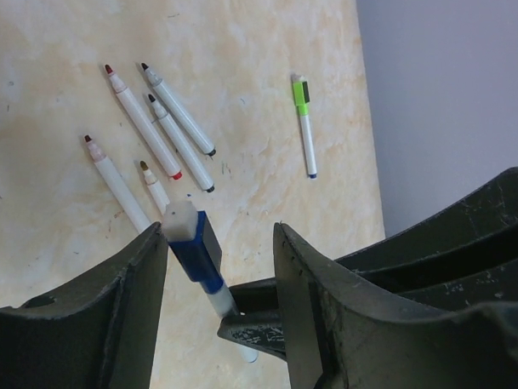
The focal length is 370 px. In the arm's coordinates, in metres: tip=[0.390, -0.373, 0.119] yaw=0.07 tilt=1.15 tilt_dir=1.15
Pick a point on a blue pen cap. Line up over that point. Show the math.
Blue pen cap: pixel (195, 248)
Where the gripper would land: (94, 224)
Error right in the picture ≈ -0.027 m, ignoring height (the point only appears right of the landing spot because of the viewpoint)
Error up in the picture ≈ -0.003 m
Picture right, in the arm's axes = (cos(yaw), sin(yaw)) = (cos(0.07), sin(0.07)) = (0.998, 0.070)
Picture up, in the arm's axes = (-sin(yaw), cos(yaw)) = (-0.070, 0.998)
Move = error right × picture right + error up × picture up = -0.027 × (0.998, 0.070) + (-0.003) × (-0.070, 0.998) = (-0.027, -0.005) m
Target = tip + move = (0.390, -0.373) + (-0.027, -0.005) = (0.363, -0.378) m
Length of the move = √((-0.027)² + (-0.005)²) = 0.027 m
Lined up before the move (within 0.02 m)? 0.027 ≥ 0.02, so no
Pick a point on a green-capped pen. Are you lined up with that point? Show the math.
Green-capped pen: pixel (304, 125)
Where the gripper would land: (94, 224)
Error right in the picture ≈ 0.240 m
Error up in the picture ≈ 0.101 m
Picture right, in the arm's axes = (cos(yaw), sin(yaw)) = (cos(0.07), sin(0.07)) = (0.998, 0.070)
Picture up, in the arm's axes = (-sin(yaw), cos(yaw)) = (-0.070, 0.998)
Move = error right × picture right + error up × picture up = 0.240 × (0.998, 0.070) + 0.101 × (-0.070, 0.998) = (0.232, 0.118) m
Target = tip + move = (0.390, -0.373) + (0.232, 0.118) = (0.622, -0.255) m
Length of the move = √(0.232² + 0.118²) = 0.260 m
Lined up (within 0.02 m)? 0.260 ≥ 0.02, so no
